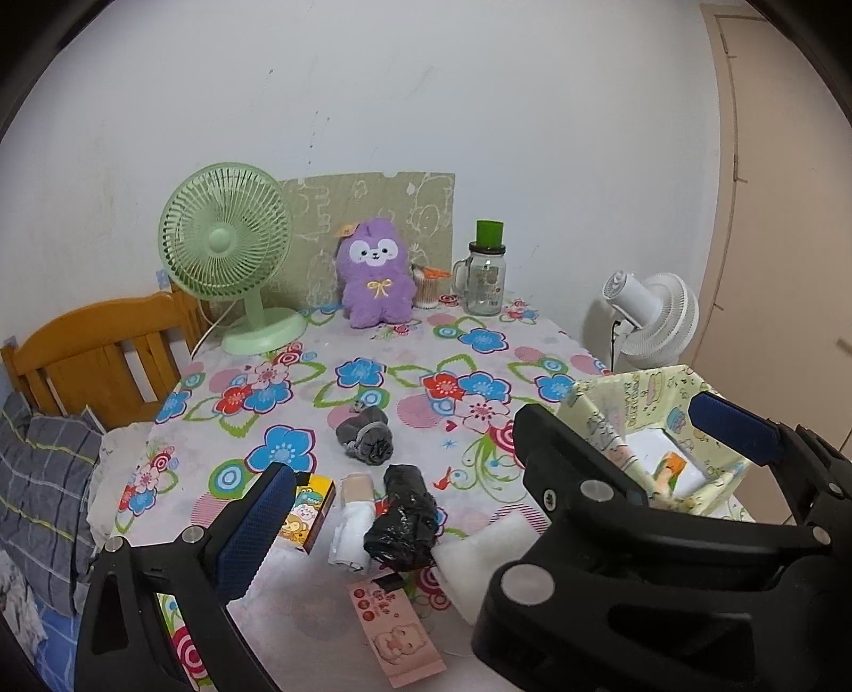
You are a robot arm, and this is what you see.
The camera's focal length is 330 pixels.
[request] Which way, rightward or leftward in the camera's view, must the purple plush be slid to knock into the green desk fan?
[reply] leftward
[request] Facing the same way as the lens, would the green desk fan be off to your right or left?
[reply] left
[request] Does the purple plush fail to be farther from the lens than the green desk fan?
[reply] no
